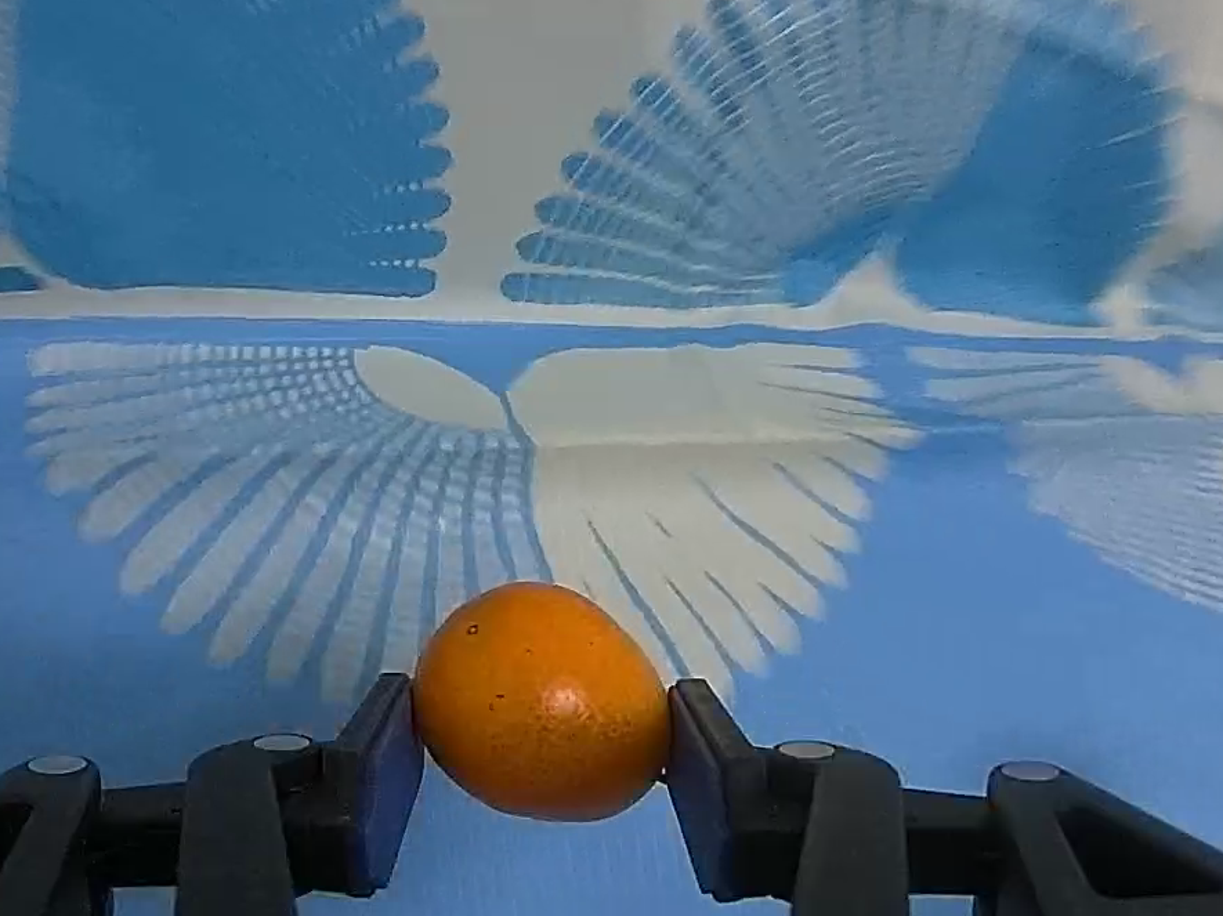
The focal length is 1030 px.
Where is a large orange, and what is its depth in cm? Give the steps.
Location: (543, 710)
Edges: (449, 615), (634, 800)
Size in the image = √((634 - 449)² + (800 - 615)²) = 262 px
Physical size ≈ 3.7 cm
Distance from the camera = focal length · physical size / size in the image = 1030 · 3.7 / 262 = 14.5 cm
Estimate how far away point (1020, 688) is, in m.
0.295
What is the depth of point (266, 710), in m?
0.244
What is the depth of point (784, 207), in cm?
33.3
